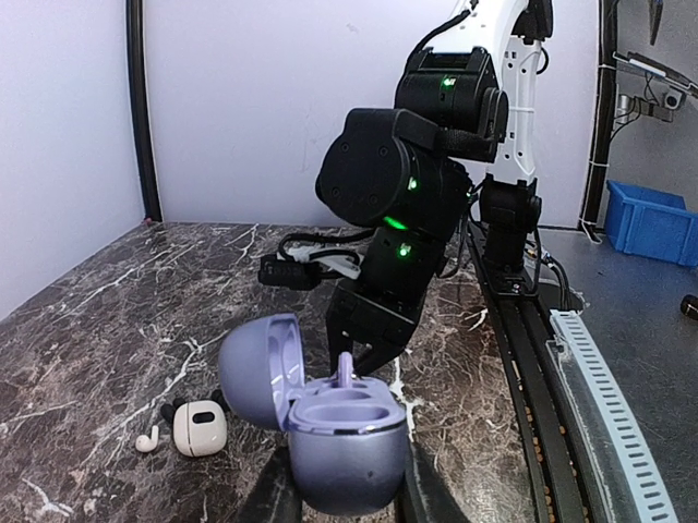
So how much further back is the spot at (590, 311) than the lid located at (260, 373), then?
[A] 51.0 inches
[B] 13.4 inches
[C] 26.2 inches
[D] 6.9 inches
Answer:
B
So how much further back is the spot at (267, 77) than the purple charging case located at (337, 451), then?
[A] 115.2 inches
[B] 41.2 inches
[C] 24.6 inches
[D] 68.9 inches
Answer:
C
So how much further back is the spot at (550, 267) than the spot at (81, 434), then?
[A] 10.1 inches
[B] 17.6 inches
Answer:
A
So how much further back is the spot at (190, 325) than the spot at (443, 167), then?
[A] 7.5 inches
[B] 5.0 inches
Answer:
A
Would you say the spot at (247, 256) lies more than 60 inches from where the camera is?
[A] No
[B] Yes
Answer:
A
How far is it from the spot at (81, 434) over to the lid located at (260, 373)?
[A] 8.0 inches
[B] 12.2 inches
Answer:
B
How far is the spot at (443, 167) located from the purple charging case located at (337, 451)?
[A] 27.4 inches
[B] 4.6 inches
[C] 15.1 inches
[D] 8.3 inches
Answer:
D
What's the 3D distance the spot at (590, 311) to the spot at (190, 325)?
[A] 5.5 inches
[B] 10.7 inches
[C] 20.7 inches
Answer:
C
